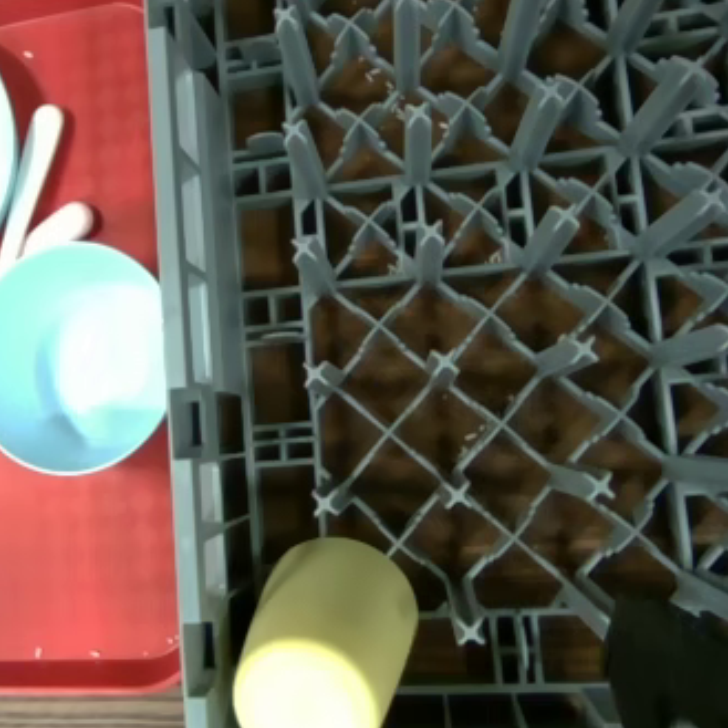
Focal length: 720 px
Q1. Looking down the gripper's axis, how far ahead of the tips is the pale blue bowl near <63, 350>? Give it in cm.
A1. Around 30.6 centimeters

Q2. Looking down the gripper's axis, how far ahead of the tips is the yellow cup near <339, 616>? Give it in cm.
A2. Around 14.8 centimeters

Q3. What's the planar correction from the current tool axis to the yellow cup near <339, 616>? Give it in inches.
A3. Right 1.1 inches / down 5.6 inches

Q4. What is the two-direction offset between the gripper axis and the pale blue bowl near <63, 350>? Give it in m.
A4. Left 0.119 meters / down 0.096 meters

